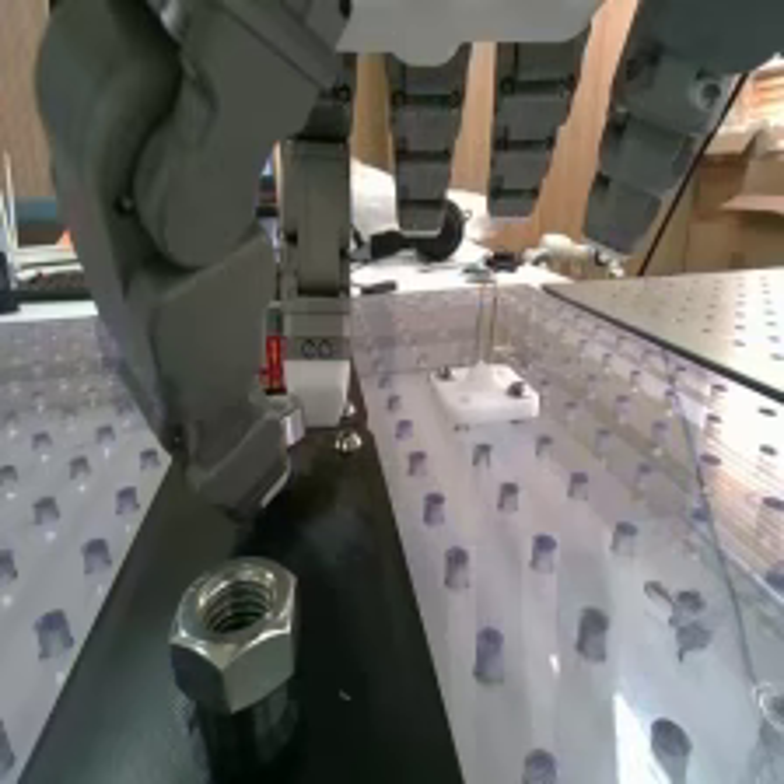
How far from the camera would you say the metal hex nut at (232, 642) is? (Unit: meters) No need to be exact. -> 0.07
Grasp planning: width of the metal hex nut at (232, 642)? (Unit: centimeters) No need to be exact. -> 2
